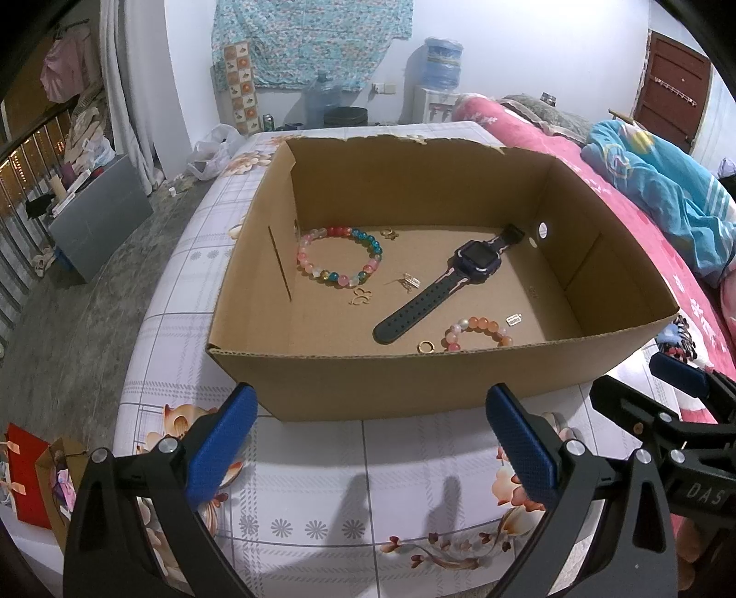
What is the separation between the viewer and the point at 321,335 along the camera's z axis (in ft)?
0.759

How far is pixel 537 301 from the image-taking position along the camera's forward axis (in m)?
0.253

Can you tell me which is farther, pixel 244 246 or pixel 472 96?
pixel 472 96

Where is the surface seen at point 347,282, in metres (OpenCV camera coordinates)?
(-0.019, -0.026, 0.257)

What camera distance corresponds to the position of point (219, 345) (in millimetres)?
104

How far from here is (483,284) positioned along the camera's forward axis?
0.864 feet

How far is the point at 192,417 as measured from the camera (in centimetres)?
18.2

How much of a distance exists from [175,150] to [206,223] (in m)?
1.630

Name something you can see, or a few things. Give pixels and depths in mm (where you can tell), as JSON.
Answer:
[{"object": "silver clip", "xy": [514, 319], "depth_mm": 240}, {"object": "butterfly charm", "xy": [361, 297], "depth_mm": 253}, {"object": "pink bracelet", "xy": [479, 326]}, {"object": "watch", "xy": [442, 288], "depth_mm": 254}, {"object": "gold ring", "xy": [426, 345]}, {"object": "multicolour bracelet", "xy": [340, 258]}]

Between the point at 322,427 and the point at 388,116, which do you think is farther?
the point at 388,116

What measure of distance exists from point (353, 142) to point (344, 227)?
9.9cm

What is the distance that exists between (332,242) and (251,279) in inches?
6.26

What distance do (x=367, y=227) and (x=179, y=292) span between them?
22.2 cm

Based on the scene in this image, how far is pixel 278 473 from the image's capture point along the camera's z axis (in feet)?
0.547

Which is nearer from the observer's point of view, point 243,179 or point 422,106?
point 243,179

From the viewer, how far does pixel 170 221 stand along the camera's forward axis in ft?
3.656

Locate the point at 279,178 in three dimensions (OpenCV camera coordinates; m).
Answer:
(-0.071, -0.105, 0.200)

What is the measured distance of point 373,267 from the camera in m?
0.267
